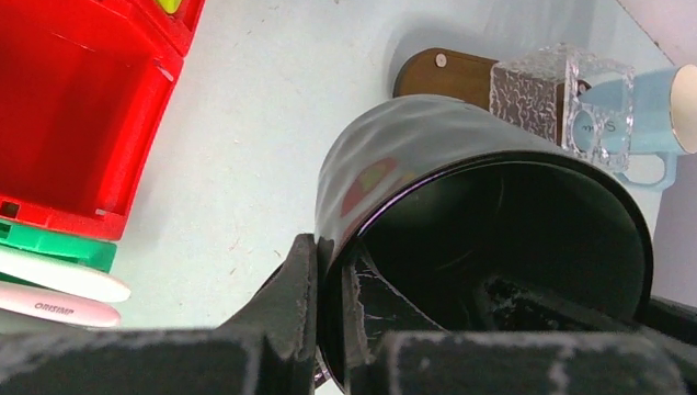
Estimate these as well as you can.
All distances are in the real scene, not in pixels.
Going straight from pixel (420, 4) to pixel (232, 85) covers 20.4 centimetres.
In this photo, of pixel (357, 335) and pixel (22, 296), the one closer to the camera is pixel (357, 335).
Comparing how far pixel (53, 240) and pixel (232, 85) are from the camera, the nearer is pixel (53, 240).
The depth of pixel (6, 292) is 23.4 centimetres.
